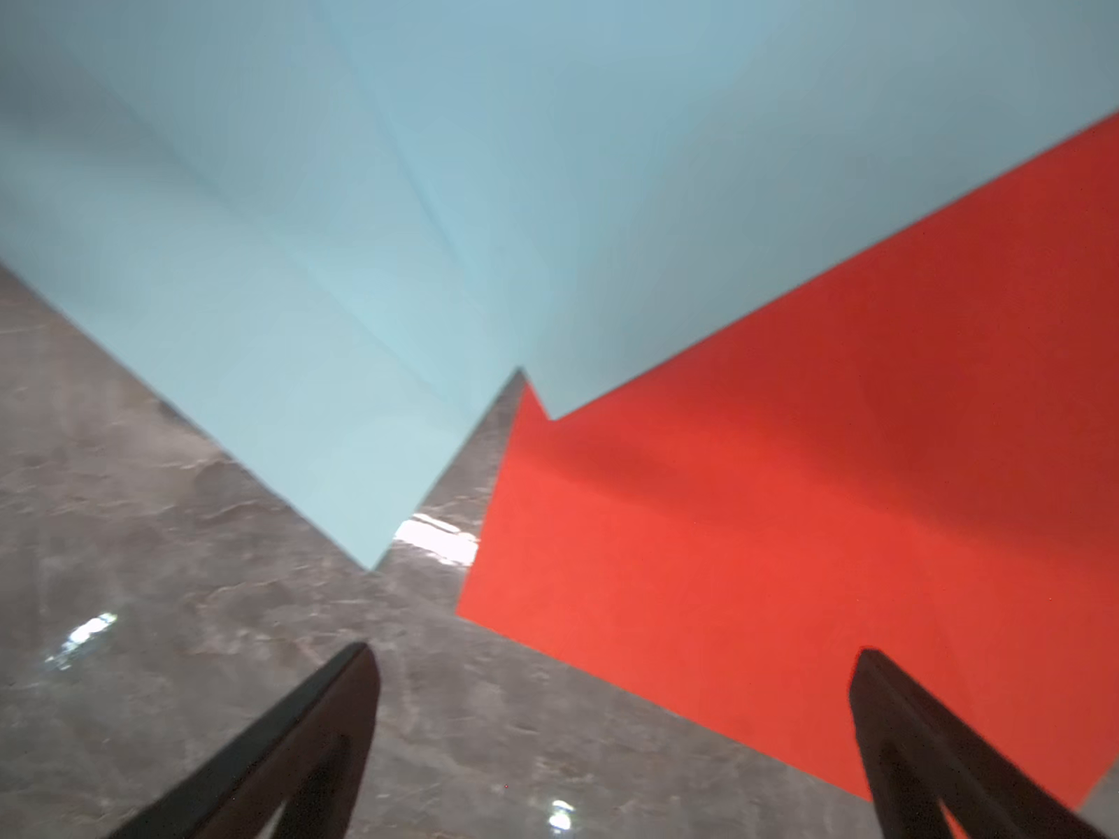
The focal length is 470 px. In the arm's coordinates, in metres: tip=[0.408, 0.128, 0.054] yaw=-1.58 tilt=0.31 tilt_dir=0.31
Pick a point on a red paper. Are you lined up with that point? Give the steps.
Red paper: at (950, 467)
Going straight down, the gripper lands at: (625, 564)
Offset right in the picture ≈ 0.086 m
Offset up in the picture ≈ 0.031 m
Picture right, in the arm's axes = (cos(yaw), sin(yaw)) = (cos(-1.58), sin(-1.58)) = (-0.009, -1.000)
Picture up, in the arm's axes = (-sin(yaw), cos(yaw)) = (1.000, -0.009)
Move = offset right * picture right + offset up * picture up = 0.086 * (-0.009, -1.000) + 0.031 * (1.000, -0.009) = (0.030, -0.086) m
Target = tip + move = (0.408, 0.128) + (0.030, -0.086) = (0.438, 0.042) m
Length of the move = sqrt(0.030^2 + (-0.086)^2) = 0.091 m
Lined up (within 0.02 m)? 0.091 >= 0.02, so no
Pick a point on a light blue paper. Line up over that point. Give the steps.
Light blue paper: at (55, 176)
Going straight down, the gripper lands at: (625, 564)
Offset right in the picture ≈ -0.168 m
Offset up in the picture ≈ 0.102 m
Picture right, in the arm's axes = (cos(yaw), sin(yaw)) = (cos(-1.58), sin(-1.58)) = (-0.009, -1.000)
Picture up, in the arm's axes = (-sin(yaw), cos(yaw)) = (1.000, -0.009)
Move = offset right * picture right + offset up * picture up = -0.168 * (-0.009, -1.000) + 0.102 * (1.000, -0.009) = (0.104, 0.167) m
Target = tip + move = (0.408, 0.128) + (0.104, 0.167) = (0.512, 0.295) m
Length of the move = sqrt(0.104^2 + 0.167^2) = 0.197 m
Already lined up (within 0.02 m)? 0.197 >= 0.02, so no
